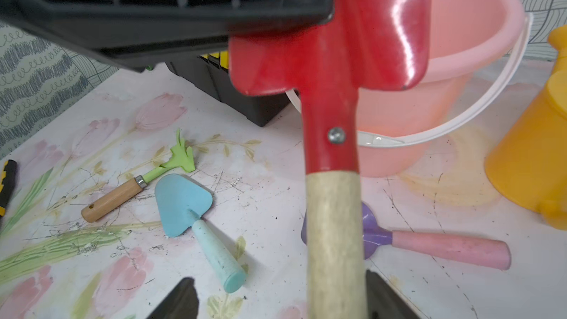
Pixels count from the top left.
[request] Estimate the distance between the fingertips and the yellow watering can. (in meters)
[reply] Roughly 0.306 m.
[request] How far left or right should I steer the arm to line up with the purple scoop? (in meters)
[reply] 0.112 m right, approximately.
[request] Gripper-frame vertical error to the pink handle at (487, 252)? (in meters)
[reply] Move 0.095 m down.
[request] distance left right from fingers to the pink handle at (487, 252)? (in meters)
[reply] For the pink handle: 0.201 m right.
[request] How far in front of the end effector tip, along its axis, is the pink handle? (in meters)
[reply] 0.104 m from the fingertips.
